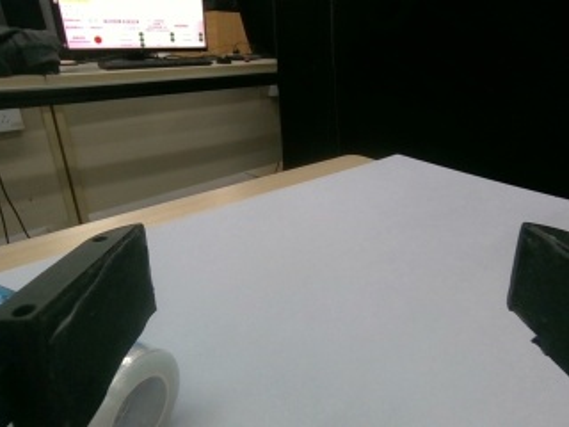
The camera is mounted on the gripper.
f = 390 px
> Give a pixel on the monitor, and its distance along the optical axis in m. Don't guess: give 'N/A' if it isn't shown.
(132, 22), 1.459 m
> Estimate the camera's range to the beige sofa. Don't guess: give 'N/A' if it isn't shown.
N/A
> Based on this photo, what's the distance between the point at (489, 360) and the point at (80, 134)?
1.416 m
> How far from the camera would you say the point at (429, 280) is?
0.327 m
